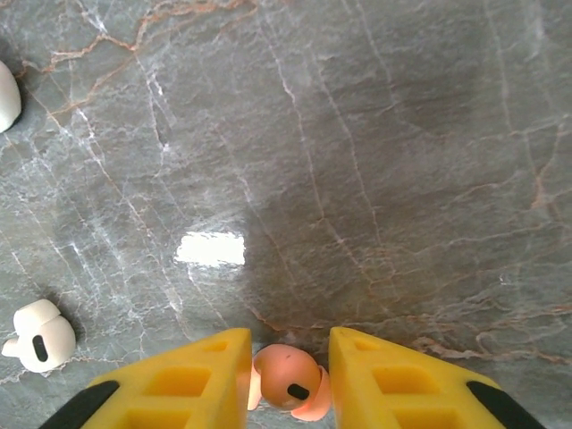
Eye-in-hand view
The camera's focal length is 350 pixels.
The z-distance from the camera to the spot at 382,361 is 7.1 centimetres.
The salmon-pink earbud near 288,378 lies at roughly 8.7 centimetres from the camera.
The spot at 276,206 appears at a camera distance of 8.3 centimetres.
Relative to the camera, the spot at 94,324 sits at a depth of 11.5 centimetres.
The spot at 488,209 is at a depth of 7.0 centimetres.
